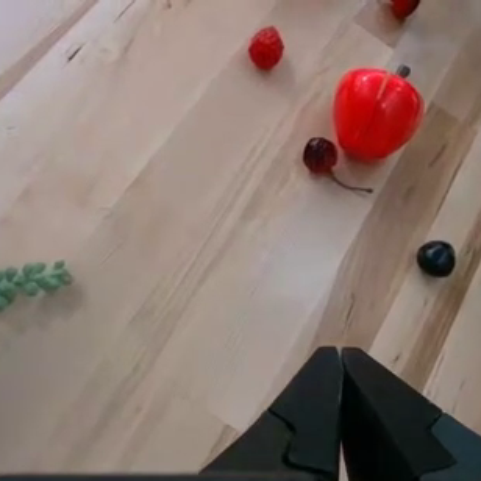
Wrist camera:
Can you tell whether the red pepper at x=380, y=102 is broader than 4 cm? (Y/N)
Y
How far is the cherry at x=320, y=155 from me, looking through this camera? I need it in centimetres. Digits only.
32.5
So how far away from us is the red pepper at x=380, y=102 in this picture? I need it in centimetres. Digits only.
31.0
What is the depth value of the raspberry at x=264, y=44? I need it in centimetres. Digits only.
33.1
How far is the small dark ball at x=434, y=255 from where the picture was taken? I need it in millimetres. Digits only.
331
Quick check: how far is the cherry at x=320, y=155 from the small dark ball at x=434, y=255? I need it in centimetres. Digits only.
9.8
